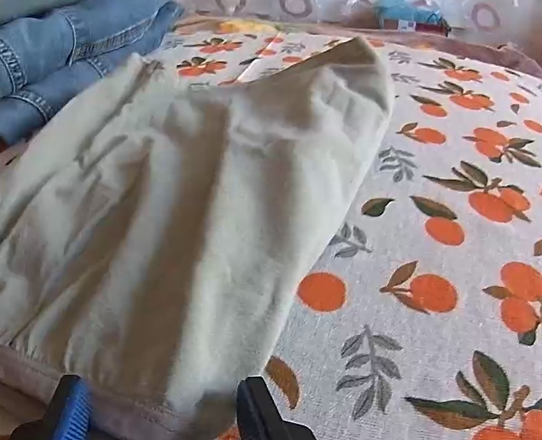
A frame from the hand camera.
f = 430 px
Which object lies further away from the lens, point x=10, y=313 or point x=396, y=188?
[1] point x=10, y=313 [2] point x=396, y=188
[2] point x=396, y=188
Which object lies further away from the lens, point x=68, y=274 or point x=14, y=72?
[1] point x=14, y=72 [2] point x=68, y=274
[1] point x=14, y=72
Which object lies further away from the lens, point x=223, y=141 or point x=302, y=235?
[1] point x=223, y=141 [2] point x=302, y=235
[1] point x=223, y=141
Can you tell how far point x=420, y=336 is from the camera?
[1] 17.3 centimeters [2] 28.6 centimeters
[1] 17.3 centimeters
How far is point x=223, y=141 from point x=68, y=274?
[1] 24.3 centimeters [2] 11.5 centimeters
[2] 11.5 centimeters
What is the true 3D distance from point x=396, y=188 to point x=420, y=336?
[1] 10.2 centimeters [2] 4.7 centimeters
[1] 10.2 centimeters
